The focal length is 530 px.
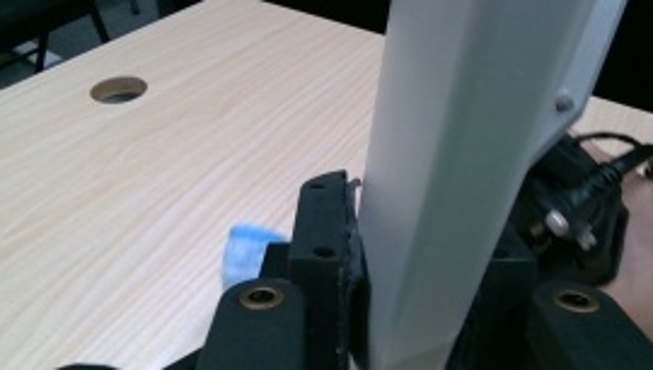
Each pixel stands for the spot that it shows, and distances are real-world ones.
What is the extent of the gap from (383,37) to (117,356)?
438 millimetres

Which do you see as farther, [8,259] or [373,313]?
[8,259]

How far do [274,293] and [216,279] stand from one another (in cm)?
25.2

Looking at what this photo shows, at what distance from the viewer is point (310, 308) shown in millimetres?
82

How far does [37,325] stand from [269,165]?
188 millimetres

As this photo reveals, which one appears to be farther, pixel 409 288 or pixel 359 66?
pixel 359 66

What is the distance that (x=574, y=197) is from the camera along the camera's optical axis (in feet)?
0.609

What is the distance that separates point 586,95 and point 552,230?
0.051m

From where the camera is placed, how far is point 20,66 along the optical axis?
5.513ft

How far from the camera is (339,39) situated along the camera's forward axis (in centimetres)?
58.0

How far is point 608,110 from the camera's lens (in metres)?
0.489

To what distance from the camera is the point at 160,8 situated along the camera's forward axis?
168.3 cm

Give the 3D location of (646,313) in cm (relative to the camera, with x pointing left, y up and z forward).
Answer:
(-13.7, -5.5, 21.7)

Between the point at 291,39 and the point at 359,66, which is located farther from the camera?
the point at 291,39

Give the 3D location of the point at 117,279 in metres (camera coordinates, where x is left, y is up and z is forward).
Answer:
(0.124, -0.056, 0.315)

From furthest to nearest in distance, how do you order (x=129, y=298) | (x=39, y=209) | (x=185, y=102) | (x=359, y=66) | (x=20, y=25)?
(x=20, y=25) > (x=359, y=66) > (x=185, y=102) > (x=39, y=209) > (x=129, y=298)

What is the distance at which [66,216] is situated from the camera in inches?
14.03

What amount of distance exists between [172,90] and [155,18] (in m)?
1.719

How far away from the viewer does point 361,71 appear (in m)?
0.526

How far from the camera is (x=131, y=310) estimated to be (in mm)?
297

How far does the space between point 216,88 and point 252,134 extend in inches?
3.32

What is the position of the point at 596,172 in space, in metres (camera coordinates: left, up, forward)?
(-0.098, 0.004, 0.186)

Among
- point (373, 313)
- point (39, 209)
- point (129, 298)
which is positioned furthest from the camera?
point (39, 209)
